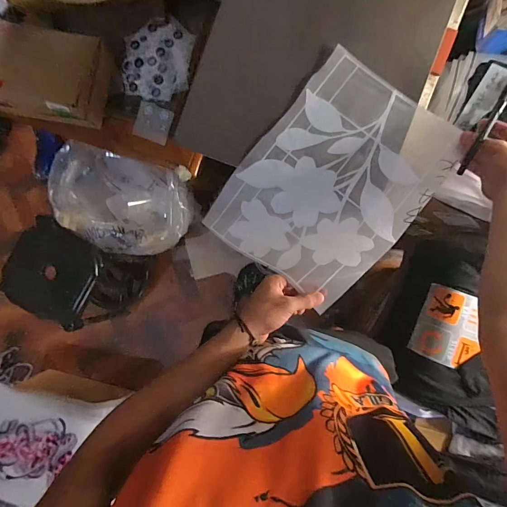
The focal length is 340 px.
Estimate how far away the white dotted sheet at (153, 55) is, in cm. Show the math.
Endpoints: (159, 18), (159, 102)
Actual size ≈ 22.3 cm
Size in the image = 102 - 18 = 84 px
Depth = focal length · actual size / size in the image = 340 · 22.3 / 84 = 90.3 cm
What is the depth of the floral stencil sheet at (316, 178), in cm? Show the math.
Endpoints: (402, 93), (269, 268)
Actual size ≈ 36.2 cm
Size in the image = √((402 - 269)² + (268 - 93)²) = 220 px
Depth = focal length · actual size / size in the image = 340 · 36.2 / 220 = 55.9 cm
